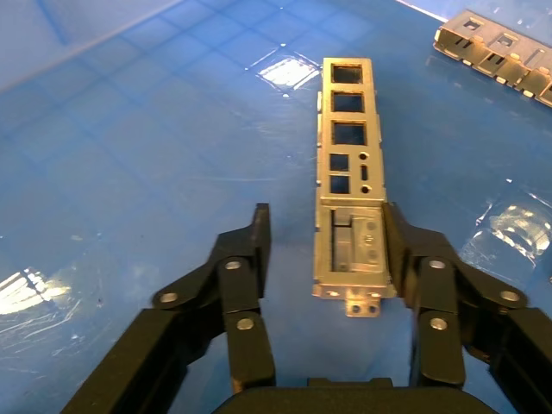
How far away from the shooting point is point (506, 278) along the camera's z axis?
16.4cm

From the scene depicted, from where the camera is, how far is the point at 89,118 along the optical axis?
23.0cm

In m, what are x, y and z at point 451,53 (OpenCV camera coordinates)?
(0.116, -0.101, 0.240)

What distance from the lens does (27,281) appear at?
7.00 inches

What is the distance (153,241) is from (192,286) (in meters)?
0.08

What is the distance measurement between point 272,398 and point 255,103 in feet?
0.62

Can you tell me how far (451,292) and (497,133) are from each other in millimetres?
150

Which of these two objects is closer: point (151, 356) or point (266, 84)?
point (151, 356)

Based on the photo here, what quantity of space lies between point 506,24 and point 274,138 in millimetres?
180

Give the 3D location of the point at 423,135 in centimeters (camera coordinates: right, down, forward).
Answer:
(8.5, -4.1, 21.1)

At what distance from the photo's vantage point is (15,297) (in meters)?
0.17

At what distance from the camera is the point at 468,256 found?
171 millimetres

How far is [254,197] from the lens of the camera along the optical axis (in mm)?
195

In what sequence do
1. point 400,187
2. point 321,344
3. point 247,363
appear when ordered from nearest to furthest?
1. point 247,363
2. point 321,344
3. point 400,187

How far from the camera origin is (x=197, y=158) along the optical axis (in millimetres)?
211

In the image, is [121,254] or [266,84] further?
[266,84]

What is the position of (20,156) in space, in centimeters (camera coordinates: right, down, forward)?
(-14.0, -2.8, 21.6)

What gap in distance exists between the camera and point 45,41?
24.7 cm

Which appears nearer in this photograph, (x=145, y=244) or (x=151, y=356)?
(x=151, y=356)

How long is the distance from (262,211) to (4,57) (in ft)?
0.65

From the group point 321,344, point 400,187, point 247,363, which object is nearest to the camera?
point 247,363

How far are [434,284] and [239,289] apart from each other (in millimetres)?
56

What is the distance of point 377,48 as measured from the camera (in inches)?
9.97
